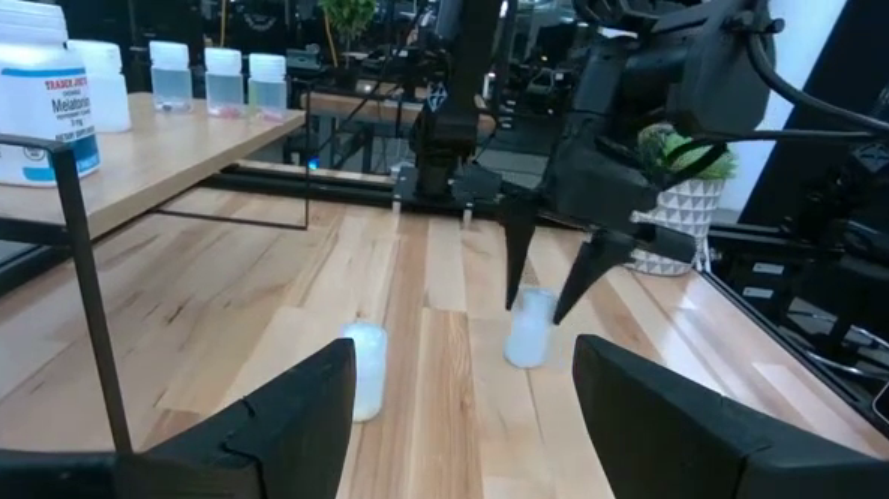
which one closer to gripper, the white bottle at 23,83 or the translucent bottle at 224,59?
[a] the translucent bottle [b] the white bottle
b
